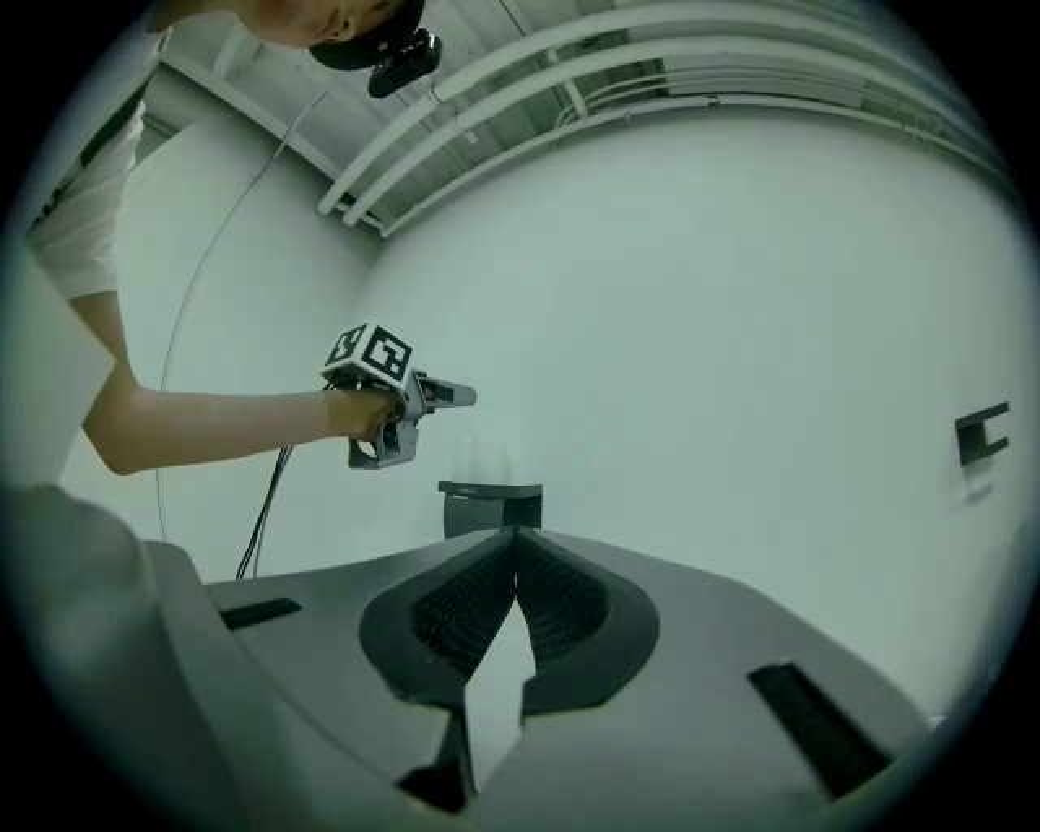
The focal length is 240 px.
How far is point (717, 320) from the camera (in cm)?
36.1
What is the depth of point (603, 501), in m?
0.38
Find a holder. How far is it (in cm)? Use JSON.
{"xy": [486, 504], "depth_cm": 37.4}
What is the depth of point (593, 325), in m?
0.47
